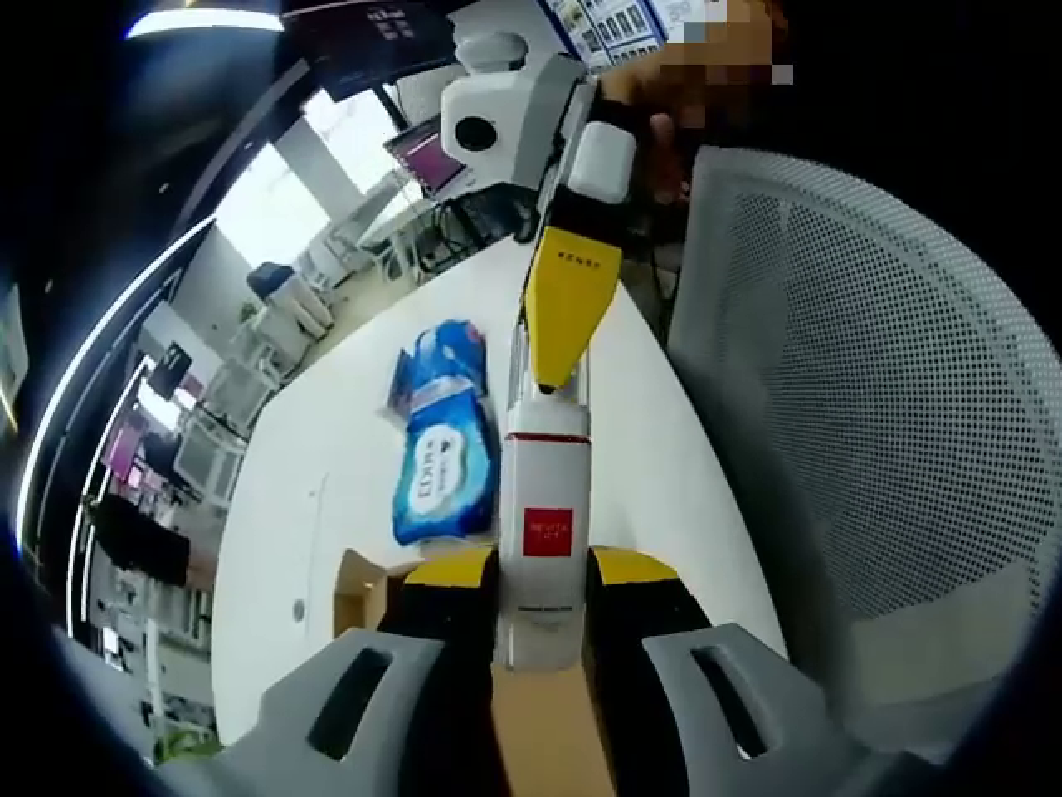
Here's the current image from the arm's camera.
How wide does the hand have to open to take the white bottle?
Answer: About 3 centimetres.
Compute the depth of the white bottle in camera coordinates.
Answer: About 11 centimetres.
